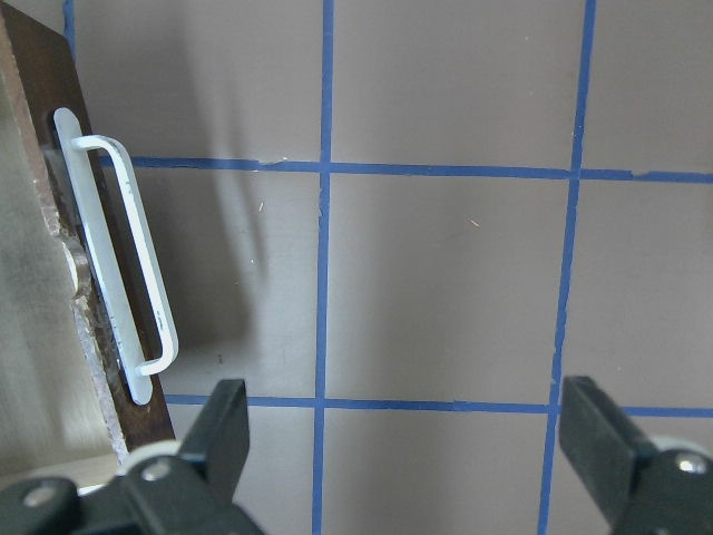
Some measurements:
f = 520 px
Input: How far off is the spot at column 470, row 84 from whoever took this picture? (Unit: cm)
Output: about 47.7 cm
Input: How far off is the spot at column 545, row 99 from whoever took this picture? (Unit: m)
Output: about 0.479 m
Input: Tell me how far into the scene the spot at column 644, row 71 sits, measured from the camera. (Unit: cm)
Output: about 47.6 cm
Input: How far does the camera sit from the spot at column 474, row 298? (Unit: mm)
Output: about 508 mm
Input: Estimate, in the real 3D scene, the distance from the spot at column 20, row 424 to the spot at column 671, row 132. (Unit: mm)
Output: about 619 mm
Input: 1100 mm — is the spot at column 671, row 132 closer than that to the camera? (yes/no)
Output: yes
